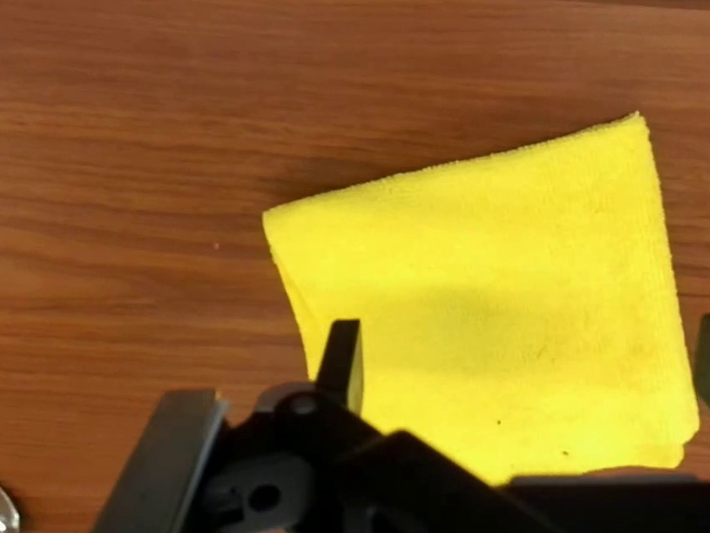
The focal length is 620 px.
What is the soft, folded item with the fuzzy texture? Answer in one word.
Towel
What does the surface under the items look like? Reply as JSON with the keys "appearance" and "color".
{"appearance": "wood grain", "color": "brown"}
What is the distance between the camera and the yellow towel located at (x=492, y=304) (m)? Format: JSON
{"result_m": 0.246}
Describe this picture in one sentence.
A folded yellow cloth lies on a brown wood-grain surface, with parts of a dark gripper in view at the bottom.
